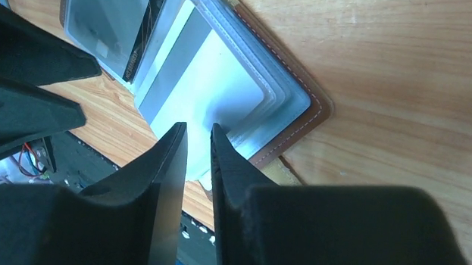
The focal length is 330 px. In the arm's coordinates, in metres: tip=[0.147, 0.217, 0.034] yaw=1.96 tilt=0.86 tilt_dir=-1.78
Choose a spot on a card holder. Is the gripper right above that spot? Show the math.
Card holder: at (178, 41)
Going straight down, the gripper lands at: (229, 113)
Gap right in the image: about -0.018 m
Gap up in the image: about 0.037 m
Image right, in the arm's axes = (cos(yaw), sin(yaw)) = (cos(1.96), sin(1.96)) = (-0.379, 0.925)
Image up, in the arm's axes = (-sin(yaw), cos(yaw)) = (-0.925, -0.379)
Move = gap right * image right + gap up * image up = -0.018 * (-0.379, 0.925) + 0.037 * (-0.925, -0.379) = (-0.027, -0.031) m
Goal = tip + move = (0.147, 0.217) + (-0.027, -0.031) = (0.120, 0.186) m
Distance to move = sqrt((-0.027)^2 + (-0.031)^2) = 0.041 m
Lined up (within 0.02 m)? 0.041 >= 0.02, so no
